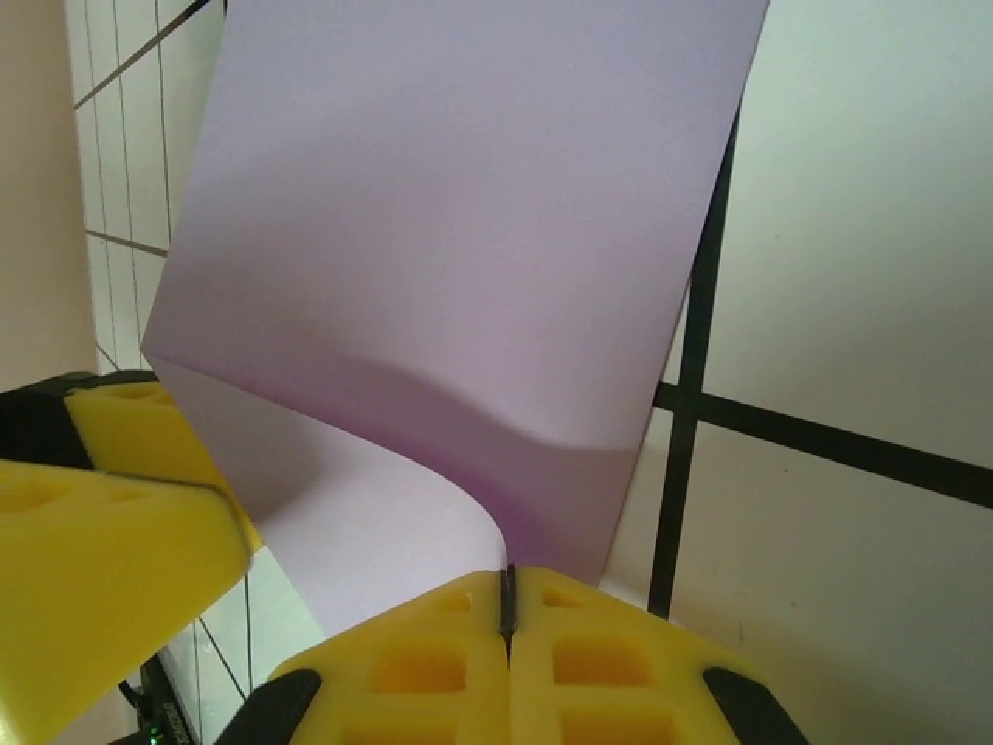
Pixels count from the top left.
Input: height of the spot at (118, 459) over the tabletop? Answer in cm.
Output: 5.6 cm
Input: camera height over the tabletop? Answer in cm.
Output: 7.6 cm
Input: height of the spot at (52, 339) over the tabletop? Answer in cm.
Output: 3.0 cm
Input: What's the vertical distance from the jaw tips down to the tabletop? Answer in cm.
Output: 1.9 cm
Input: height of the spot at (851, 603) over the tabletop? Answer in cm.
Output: 0.0 cm
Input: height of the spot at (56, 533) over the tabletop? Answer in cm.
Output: 7.2 cm
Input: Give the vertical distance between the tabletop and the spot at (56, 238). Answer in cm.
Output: 1.9 cm
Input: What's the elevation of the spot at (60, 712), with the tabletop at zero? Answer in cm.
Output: 7.4 cm
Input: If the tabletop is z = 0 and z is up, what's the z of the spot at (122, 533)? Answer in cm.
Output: 6.4 cm
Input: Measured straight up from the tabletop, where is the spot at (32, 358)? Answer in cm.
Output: 4.6 cm
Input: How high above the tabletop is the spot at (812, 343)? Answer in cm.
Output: 0.0 cm
